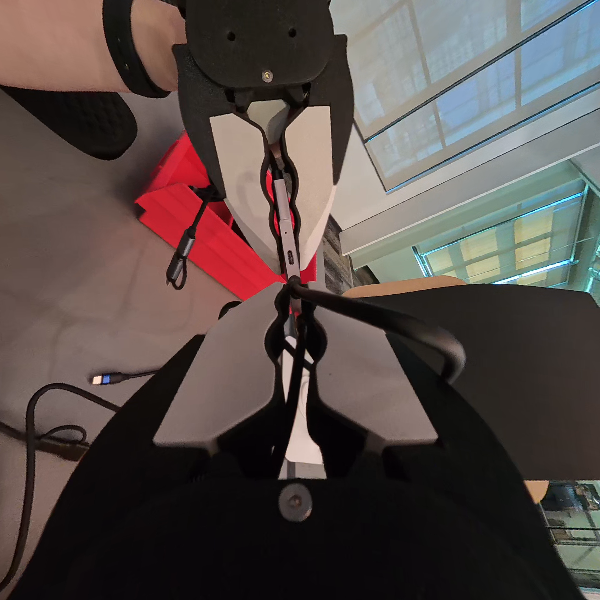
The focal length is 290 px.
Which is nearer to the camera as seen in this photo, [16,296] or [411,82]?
[16,296]

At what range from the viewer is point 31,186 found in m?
0.283

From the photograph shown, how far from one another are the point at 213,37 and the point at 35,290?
259 millimetres

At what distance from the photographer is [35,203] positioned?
0.921 feet

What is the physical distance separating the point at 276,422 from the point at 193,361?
3.2 cm

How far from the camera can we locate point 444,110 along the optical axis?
2793 millimetres

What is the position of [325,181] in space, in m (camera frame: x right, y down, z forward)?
(0.014, -0.069, 0.167)

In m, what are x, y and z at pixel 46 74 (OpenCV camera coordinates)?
(-0.193, -0.171, 0.218)

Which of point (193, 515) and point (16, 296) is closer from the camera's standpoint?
point (193, 515)

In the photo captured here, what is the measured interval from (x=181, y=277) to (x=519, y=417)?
498 millimetres

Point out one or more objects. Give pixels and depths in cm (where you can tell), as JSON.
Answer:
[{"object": "red bin", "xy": [216, 240], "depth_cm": 38.4}, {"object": "black cable", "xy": [401, 324]}, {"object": "grey plug", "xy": [180, 265], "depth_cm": 26.0}, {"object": "hub", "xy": [285, 221], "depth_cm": 16.8}]

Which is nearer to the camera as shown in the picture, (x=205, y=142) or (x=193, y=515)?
(x=193, y=515)

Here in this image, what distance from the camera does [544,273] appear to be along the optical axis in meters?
4.881

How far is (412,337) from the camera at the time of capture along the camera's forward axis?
0.230 ft

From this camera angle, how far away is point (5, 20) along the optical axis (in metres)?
0.192

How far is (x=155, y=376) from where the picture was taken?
81mm

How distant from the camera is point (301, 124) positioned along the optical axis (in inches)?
6.22

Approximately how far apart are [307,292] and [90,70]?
0.846 ft
